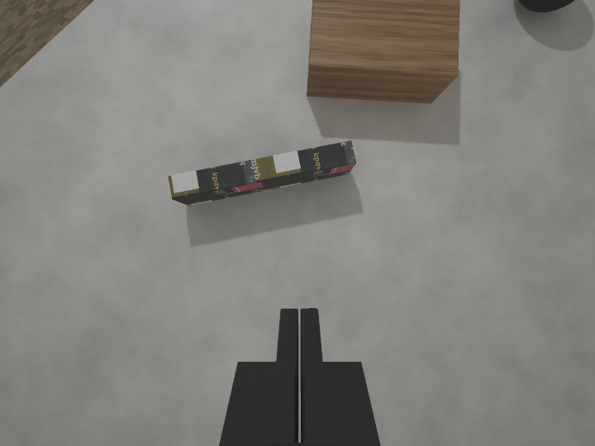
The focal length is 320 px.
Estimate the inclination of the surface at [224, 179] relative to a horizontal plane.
0°.
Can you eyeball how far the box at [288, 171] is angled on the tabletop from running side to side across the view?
11°.
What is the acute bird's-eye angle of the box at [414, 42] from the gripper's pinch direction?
3°.
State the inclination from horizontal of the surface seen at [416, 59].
0°.
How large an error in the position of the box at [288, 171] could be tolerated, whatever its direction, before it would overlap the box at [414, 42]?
50 millimetres.
